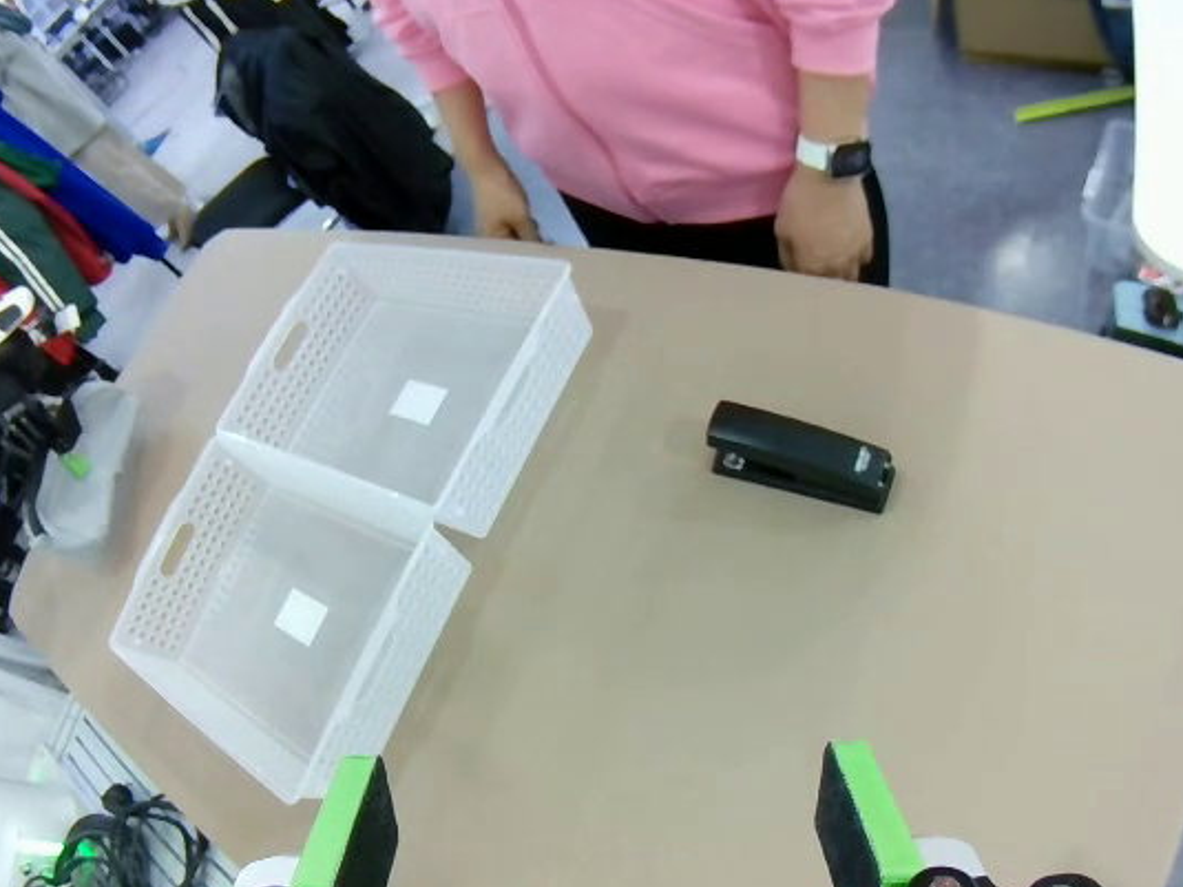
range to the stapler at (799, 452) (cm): 46.8
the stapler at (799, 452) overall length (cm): 11.8
